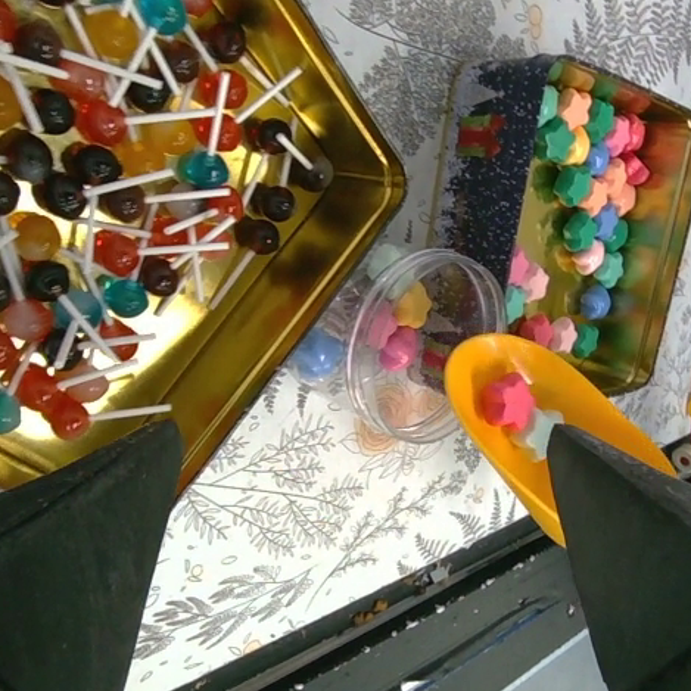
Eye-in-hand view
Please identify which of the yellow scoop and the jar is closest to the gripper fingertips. The yellow scoop.
